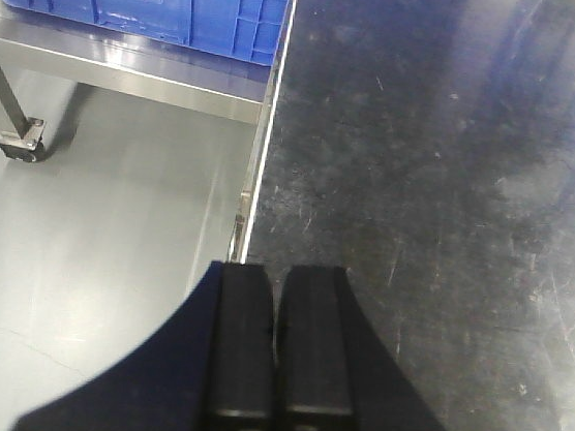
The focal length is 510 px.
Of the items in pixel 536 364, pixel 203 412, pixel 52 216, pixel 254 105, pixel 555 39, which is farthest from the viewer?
pixel 52 216

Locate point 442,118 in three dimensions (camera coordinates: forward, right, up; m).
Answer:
(0.265, 0.079, 0.050)

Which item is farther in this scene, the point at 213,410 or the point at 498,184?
the point at 498,184

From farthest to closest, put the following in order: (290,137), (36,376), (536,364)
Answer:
(36,376) > (290,137) > (536,364)

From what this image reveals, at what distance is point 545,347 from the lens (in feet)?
0.72

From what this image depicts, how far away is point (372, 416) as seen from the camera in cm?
7.6

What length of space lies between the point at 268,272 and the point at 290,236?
19 mm

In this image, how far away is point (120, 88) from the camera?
754 mm

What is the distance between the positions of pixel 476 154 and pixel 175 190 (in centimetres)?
92.5

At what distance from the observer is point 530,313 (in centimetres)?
22.3

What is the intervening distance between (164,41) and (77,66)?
5.21 inches

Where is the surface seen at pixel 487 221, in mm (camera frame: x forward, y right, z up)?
(240, 91, -3)

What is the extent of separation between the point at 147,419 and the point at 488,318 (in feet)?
0.60

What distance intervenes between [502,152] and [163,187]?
3.068 feet

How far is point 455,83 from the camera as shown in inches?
10.97

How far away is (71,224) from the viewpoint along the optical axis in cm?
104.0

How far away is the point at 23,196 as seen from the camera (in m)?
1.04

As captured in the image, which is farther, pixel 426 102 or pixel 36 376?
pixel 36 376

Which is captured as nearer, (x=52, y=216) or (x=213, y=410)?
(x=213, y=410)

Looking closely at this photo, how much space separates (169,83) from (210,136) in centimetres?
45.9

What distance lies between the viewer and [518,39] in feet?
0.99

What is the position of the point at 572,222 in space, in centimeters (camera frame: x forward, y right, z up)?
(24.9, 13.2, -0.3)

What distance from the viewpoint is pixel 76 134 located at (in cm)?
112.6
